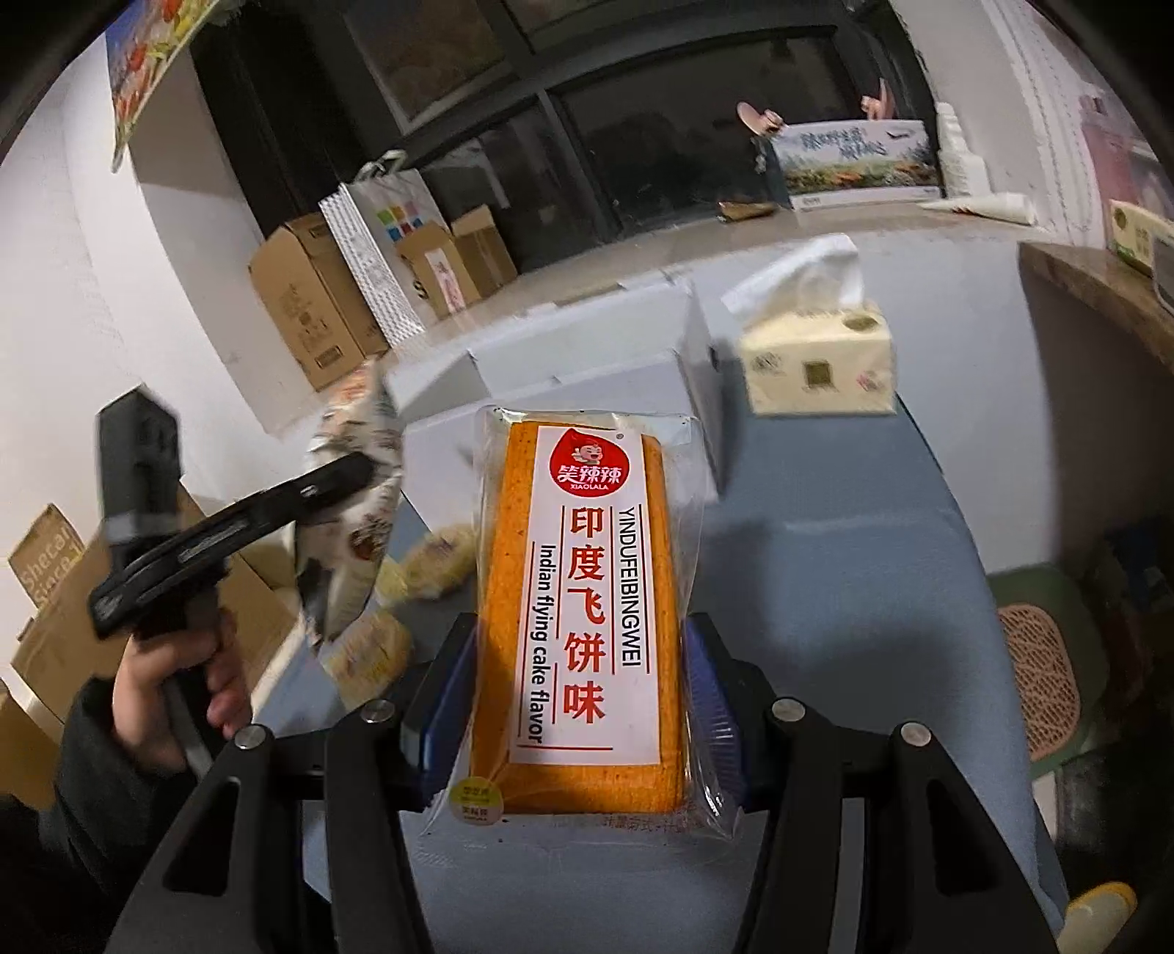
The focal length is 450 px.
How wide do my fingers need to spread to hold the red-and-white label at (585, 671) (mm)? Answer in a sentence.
A gripper closing on the red-and-white label at (585, 671) needs an opening of about 33 mm.

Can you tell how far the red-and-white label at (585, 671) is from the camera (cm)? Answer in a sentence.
The z-distance from the camera to the red-and-white label at (585, 671) is 10.1 cm.

